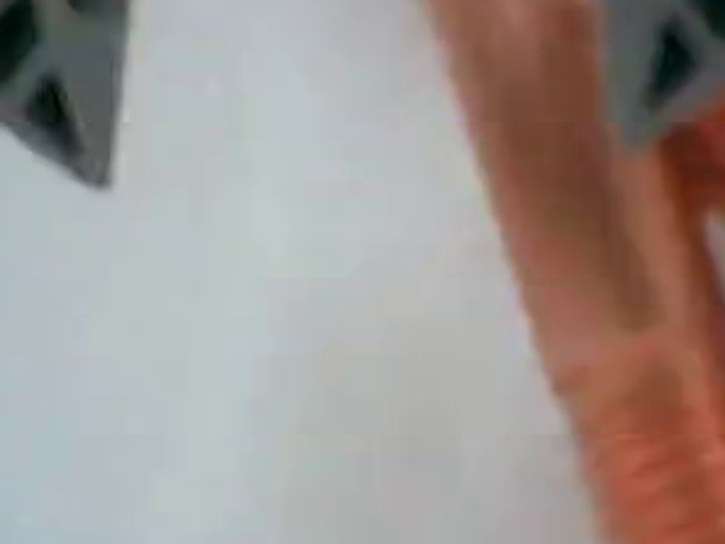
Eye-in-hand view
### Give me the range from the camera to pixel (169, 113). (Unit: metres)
0.116m

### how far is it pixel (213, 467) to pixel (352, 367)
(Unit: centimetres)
2.0cm

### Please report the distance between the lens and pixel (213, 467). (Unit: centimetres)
12.6cm

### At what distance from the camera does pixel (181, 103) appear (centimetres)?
11.6cm

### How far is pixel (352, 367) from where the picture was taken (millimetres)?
129mm

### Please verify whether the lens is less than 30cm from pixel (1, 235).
yes

